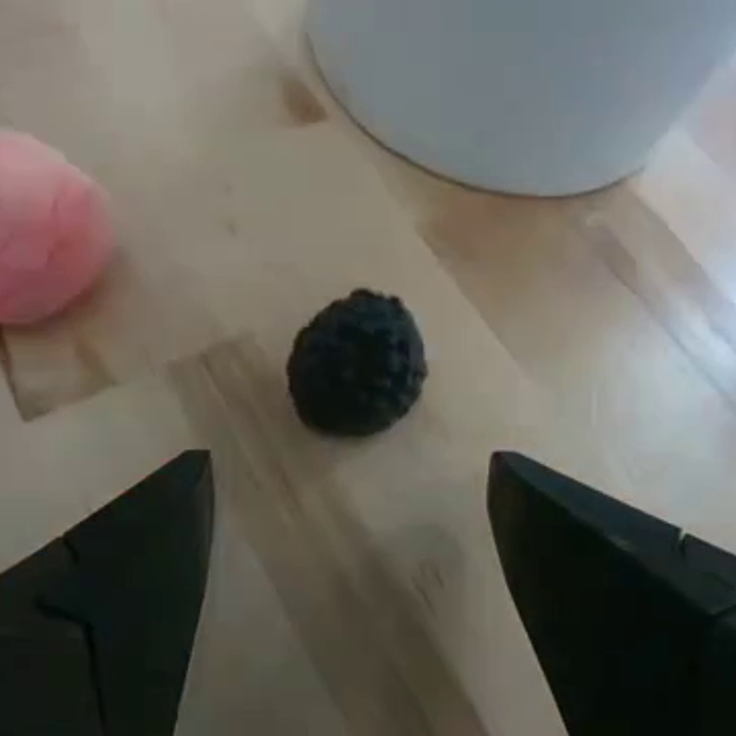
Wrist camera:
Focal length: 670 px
[request] To place the dark round berry near (356, 362) at the white plant pot near (534, 82), which direction across the image would it travel, left or right?
[reply] right
[request] Is the direct distance between the pink berry near (15, 225) and the gripper's fingertips over 1.8 inches?
[reply] yes
[request] For the dark round berry near (356, 362) to reach the white plant pot near (534, 82), which vertical direction in the image does it need to move?
[reply] up
